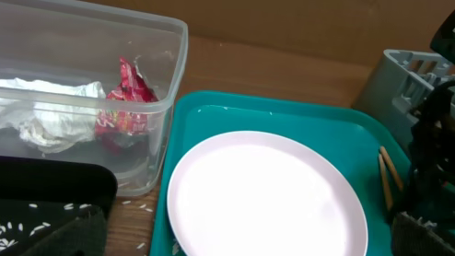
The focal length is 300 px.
Operator: How far are the tips of the gripper jaws from the red wrapper (centimetres)? Number only.
Robot: 17
Operator: Please estimate how far the plate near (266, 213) lies ahead of the gripper tips along its pointing axis. In centimetres, please. Number only.
Robot: 14
Operator: Left or right of the claw is the plate?
Robot: right
